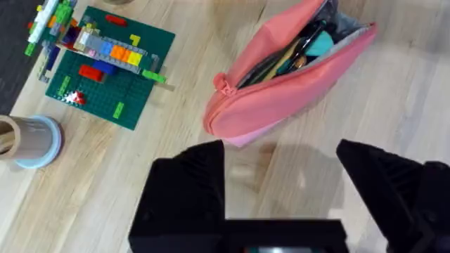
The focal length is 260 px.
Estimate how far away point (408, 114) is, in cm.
33.7
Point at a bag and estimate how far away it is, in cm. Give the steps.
Position in the image: (247, 107)
Opposite edges: (251, 40), (314, 99)
Size in pixels = sqrt((314 - 251)^2 + (99 - 40)^2) = 86 px
True size ≈ 9.9 cm
Depth = focal length * true size / size in pixels = 260 * 9.9 / 86 = 29.9 cm
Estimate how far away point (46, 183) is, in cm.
38.0
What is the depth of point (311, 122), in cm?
35.0
